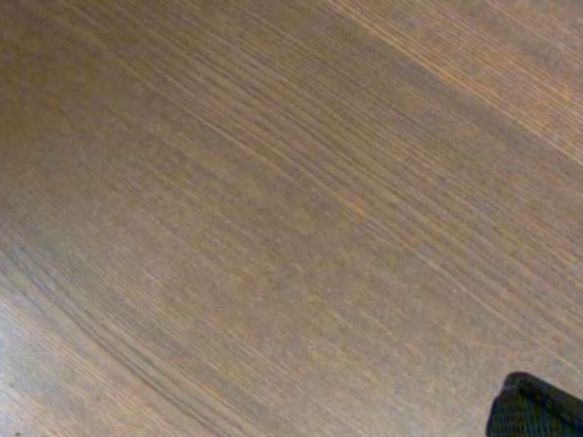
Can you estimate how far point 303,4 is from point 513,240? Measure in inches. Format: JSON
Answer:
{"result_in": 7.8}
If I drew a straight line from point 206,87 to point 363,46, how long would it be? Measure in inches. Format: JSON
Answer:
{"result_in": 4.1}
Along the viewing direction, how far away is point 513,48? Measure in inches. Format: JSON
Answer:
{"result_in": 14.6}
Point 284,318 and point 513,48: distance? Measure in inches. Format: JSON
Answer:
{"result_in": 8.7}
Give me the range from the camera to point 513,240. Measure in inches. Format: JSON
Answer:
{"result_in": 14.4}
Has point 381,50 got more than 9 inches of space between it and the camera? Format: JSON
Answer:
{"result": true}
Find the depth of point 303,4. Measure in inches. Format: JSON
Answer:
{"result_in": 14.7}
